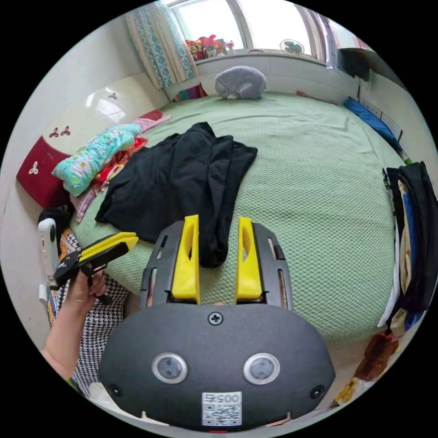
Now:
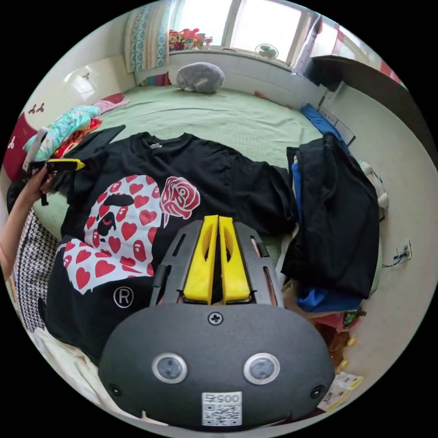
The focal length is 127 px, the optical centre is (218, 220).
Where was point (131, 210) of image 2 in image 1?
hidden
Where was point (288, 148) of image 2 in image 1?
[387, 170]
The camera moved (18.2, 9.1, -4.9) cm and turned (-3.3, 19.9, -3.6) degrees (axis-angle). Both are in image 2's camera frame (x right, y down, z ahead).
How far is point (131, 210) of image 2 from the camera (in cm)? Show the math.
Same point in image 1: hidden, so can't triangulate
Depth by eye ≈ 24.7 cm
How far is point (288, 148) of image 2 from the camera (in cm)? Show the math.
Same point in image 1: (387, 170)
Lens distortion: too large to triangulate
Depth by eye ≈ 30.3 cm
